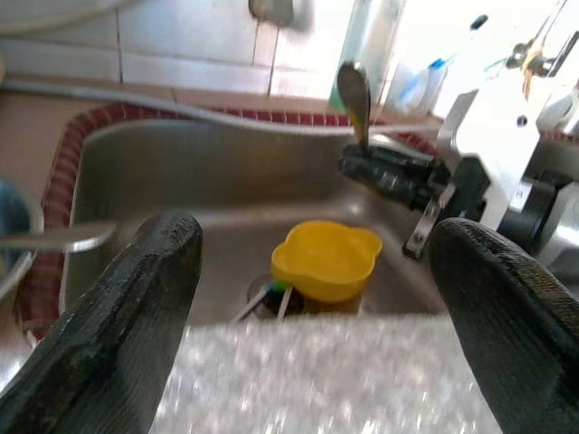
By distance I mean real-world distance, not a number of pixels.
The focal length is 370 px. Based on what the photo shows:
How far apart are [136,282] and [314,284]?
1.123 feet

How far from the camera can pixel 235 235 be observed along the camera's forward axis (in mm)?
477

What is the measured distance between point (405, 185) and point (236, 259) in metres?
0.26

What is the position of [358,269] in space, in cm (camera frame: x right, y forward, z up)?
(7.9, 42.8, -6.2)

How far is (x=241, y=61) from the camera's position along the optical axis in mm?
486

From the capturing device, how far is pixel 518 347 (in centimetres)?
6.6

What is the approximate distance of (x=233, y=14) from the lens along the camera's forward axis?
0.45 meters

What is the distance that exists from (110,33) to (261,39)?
182 mm

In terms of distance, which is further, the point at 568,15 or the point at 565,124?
the point at 565,124

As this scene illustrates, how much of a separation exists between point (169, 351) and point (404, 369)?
9.9cm

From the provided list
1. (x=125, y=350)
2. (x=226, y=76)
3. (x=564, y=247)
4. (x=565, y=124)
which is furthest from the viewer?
(x=565, y=124)

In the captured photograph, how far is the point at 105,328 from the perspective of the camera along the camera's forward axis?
0.187 feet

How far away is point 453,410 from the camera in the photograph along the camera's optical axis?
13.6 cm

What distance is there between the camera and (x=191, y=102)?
436 mm

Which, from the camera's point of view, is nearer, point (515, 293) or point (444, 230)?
point (515, 293)

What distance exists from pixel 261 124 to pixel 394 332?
0.34 metres

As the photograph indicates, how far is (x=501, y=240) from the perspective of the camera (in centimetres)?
8.2

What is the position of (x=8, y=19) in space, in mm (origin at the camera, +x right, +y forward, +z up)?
(-288, 368, 202)

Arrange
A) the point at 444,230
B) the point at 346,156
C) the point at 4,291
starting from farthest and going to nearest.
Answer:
1. the point at 346,156
2. the point at 4,291
3. the point at 444,230

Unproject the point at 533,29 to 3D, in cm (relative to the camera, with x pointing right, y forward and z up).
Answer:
(39.6, 58.6, 30.8)

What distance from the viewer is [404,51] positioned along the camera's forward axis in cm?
57.0

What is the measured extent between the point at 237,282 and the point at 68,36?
332 millimetres

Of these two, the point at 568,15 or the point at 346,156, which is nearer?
the point at 346,156
